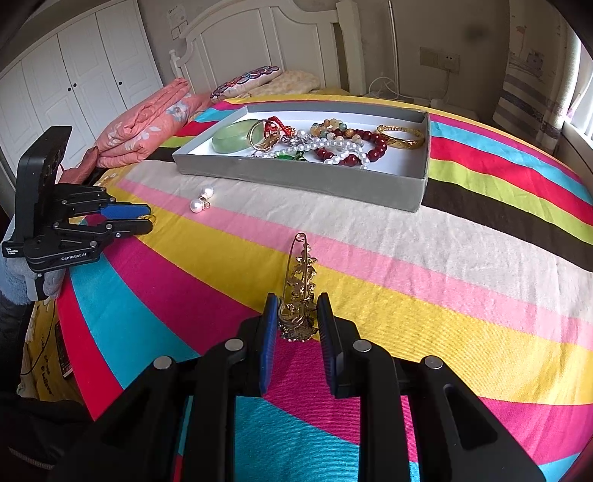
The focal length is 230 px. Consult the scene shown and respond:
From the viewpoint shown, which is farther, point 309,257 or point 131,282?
point 131,282

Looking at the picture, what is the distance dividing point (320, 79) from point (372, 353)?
123.9cm

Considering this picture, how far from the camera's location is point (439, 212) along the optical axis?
0.163m

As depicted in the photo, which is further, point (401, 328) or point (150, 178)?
point (150, 178)

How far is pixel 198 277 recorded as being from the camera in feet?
0.535

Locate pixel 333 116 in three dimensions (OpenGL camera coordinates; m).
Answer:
(0.052, 0.177, -0.297)

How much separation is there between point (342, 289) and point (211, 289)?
0.089m

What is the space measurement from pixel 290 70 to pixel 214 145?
3.470 ft

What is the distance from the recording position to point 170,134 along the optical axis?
98.0 centimetres

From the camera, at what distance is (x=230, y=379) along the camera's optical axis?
0.064 metres

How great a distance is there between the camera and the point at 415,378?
0.063 m

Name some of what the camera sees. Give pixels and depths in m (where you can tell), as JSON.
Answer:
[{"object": "gold bangle", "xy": [403, 136]}, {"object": "gold safety-pin brooch", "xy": [299, 286], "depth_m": 0.134}, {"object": "grey tray", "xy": [306, 179], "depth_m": 0.193}]

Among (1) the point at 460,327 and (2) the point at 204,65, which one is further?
(2) the point at 204,65

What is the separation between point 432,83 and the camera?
706mm

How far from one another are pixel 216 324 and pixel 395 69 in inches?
41.86

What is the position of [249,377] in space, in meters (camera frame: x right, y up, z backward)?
(-0.016, -0.045, -0.067)

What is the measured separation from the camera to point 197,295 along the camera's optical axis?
15.2cm

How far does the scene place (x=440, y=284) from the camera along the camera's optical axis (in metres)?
0.125
